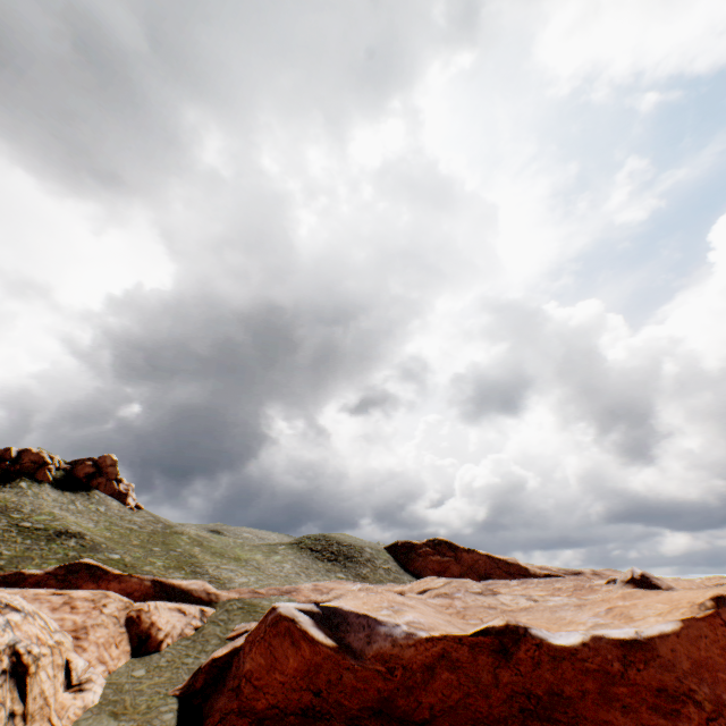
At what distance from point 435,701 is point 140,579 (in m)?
25.6

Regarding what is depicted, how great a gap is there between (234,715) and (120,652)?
1021 cm

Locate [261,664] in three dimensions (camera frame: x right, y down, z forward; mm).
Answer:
(-4689, 13910, 16766)

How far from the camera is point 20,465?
53.8 m

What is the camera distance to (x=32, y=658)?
50.4 ft

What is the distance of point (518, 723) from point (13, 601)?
22.5 metres

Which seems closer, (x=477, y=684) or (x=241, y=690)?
(x=477, y=684)

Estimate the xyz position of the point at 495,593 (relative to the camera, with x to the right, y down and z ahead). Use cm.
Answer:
(932, 1628, 2559)

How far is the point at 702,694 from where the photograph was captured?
13109 millimetres

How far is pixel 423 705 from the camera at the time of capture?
15203mm

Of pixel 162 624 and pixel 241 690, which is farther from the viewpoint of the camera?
pixel 162 624

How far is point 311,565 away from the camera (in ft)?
167

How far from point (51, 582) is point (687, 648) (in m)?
40.4

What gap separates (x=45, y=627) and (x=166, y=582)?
14.3 m

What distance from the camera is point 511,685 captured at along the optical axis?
584 inches

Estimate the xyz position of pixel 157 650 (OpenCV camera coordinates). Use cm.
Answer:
(-1333, 1862, 2350)

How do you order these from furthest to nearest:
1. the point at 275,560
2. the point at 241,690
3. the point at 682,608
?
the point at 275,560
the point at 241,690
the point at 682,608

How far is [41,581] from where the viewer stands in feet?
94.0

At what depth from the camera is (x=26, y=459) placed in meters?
54.6

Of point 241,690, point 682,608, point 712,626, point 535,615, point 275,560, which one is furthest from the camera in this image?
point 275,560

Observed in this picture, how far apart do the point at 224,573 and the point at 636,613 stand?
38333 mm

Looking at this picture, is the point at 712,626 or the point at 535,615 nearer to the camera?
the point at 712,626

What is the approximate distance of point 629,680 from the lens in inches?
528
